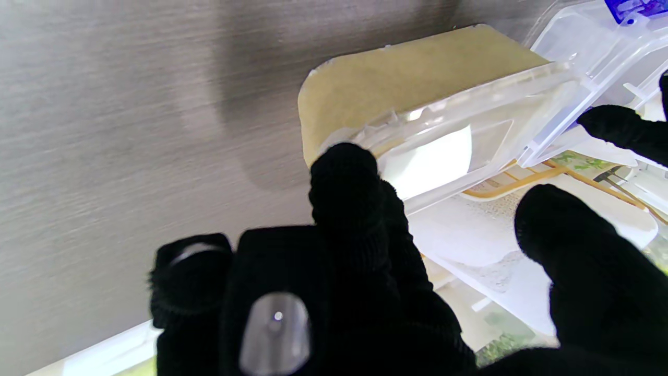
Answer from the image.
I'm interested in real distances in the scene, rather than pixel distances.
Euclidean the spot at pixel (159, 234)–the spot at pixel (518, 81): 23.8 cm.
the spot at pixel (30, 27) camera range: 8.5 cm.
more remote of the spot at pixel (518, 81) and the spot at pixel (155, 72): The spot at pixel (518, 81).
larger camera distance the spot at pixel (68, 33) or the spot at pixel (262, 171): The spot at pixel (262, 171).
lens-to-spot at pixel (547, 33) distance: 21.9 cm.
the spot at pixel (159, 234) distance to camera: 19.4 cm.
